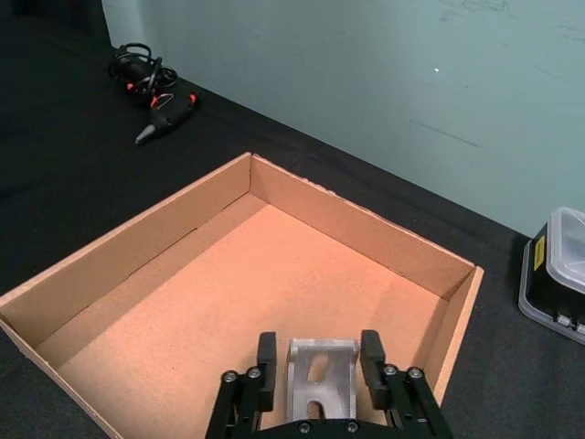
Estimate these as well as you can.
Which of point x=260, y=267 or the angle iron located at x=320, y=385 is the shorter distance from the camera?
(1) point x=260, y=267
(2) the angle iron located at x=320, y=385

(2) the angle iron located at x=320, y=385

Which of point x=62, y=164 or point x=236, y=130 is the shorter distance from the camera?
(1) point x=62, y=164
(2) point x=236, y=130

(1) point x=62, y=164

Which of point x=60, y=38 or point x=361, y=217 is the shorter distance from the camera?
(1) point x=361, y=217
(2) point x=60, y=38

(1) point x=361, y=217

